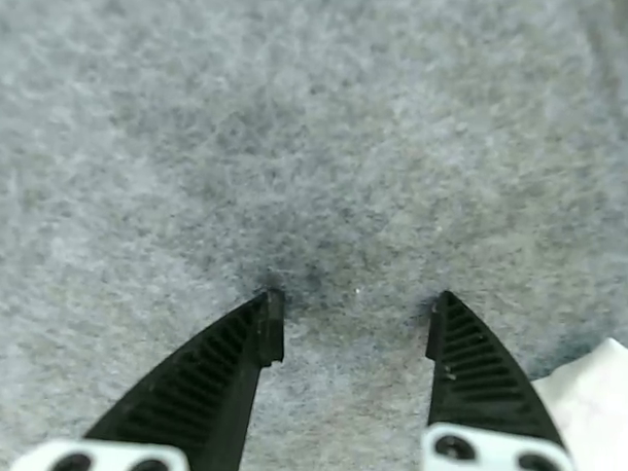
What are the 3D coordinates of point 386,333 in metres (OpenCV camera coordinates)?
(0.018, 0.024, 0.116)

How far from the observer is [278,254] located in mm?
100

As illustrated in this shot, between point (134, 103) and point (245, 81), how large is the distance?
20 millimetres

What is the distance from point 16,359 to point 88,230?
0.059m

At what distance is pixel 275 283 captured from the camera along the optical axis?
0.105 meters

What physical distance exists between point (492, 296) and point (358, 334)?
0.032 meters

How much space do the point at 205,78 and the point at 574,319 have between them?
9.6 centimetres

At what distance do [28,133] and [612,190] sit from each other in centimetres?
10.6

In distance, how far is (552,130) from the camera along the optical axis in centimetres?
7.9

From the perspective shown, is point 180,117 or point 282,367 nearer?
point 180,117

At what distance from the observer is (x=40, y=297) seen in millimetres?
111

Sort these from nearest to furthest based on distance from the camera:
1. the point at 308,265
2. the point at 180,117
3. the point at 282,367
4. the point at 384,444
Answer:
the point at 180,117, the point at 308,265, the point at 282,367, the point at 384,444

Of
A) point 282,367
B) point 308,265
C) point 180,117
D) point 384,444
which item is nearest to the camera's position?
point 180,117

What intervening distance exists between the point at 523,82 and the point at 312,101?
3.3 cm

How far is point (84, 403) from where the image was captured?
0.465ft

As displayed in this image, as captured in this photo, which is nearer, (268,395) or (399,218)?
(399,218)

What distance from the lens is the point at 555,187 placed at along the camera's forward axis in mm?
87

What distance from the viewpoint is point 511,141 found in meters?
0.081

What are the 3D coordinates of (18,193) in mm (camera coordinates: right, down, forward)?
(-59, -8, 92)

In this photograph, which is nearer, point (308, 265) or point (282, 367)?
point (308, 265)

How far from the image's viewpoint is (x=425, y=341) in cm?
11.8

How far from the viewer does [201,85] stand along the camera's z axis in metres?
0.076

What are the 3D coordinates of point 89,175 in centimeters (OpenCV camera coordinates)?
(-4.3, -1.1, 8.8)
